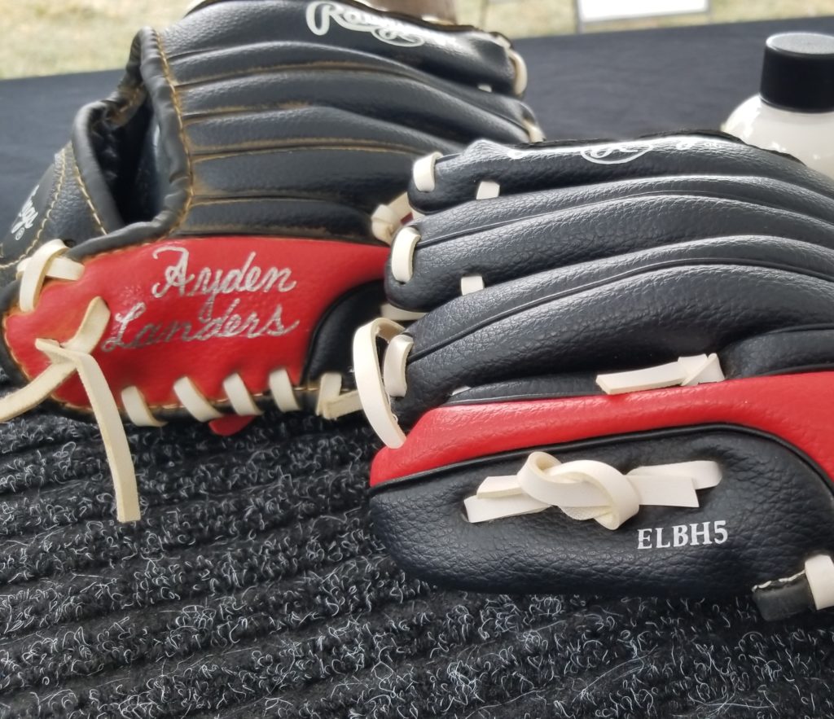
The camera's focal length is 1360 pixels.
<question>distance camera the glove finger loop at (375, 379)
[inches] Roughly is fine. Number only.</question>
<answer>16</answer>
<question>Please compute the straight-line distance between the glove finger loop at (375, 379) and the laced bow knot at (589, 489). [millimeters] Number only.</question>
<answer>76</answer>
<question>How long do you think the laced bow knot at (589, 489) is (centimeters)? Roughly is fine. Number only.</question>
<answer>7</answer>
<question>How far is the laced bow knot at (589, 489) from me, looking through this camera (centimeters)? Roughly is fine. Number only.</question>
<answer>37</answer>
